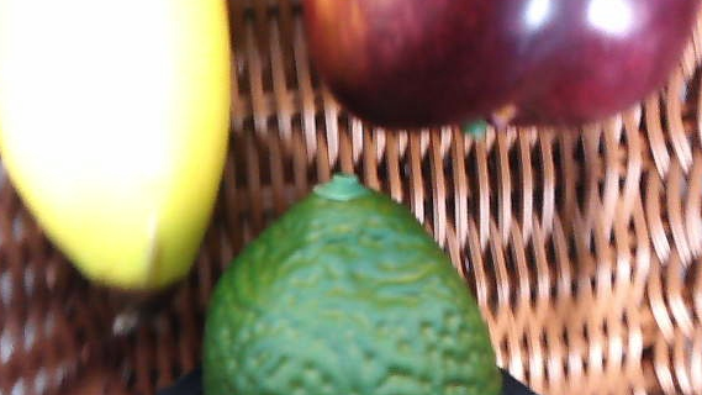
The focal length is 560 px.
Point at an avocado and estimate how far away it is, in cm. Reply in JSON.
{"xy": [349, 352], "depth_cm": 7.6}
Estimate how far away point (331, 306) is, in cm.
8.0
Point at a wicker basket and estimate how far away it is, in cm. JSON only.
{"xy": [597, 303], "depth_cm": 14.1}
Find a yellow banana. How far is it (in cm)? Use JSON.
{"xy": [104, 94], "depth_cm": 8.9}
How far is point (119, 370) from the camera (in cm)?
13.3
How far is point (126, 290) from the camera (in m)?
0.100
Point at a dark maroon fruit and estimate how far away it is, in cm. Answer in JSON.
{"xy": [510, 19], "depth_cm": 7.6}
